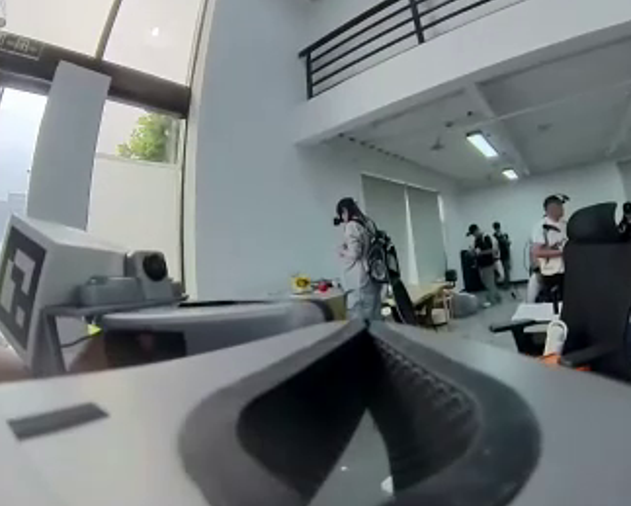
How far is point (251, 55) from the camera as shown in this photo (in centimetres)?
273.6

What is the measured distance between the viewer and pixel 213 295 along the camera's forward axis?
8.300ft

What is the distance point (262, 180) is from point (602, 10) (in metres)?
3.22

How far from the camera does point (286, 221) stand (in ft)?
10.03

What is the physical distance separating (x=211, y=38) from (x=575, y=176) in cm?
620.0

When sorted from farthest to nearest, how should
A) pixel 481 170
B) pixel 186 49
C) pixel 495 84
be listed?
1. pixel 481 170
2. pixel 186 49
3. pixel 495 84

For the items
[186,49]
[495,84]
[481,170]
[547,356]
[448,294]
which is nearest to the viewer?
[547,356]

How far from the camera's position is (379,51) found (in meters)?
2.48

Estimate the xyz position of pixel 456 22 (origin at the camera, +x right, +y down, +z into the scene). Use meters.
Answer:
(1.196, -2.029, 1.901)

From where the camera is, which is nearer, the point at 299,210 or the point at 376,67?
the point at 376,67

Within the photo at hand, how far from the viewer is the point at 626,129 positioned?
2.69 metres

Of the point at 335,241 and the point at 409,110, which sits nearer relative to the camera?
the point at 409,110

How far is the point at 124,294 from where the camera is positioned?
15.7 centimetres

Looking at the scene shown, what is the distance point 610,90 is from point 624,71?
0.46m

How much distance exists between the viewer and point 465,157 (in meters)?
4.36

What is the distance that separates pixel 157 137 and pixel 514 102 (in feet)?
12.49

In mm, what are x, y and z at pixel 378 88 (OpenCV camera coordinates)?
(531, -1480, 2358)

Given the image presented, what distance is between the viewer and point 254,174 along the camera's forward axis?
9.254 ft

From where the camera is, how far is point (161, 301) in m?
0.18

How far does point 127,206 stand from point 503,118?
3841 millimetres

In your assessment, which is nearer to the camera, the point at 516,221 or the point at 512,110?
the point at 512,110

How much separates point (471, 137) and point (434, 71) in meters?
1.32

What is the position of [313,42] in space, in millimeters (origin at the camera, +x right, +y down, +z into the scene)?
(-127, -2606, 3130)
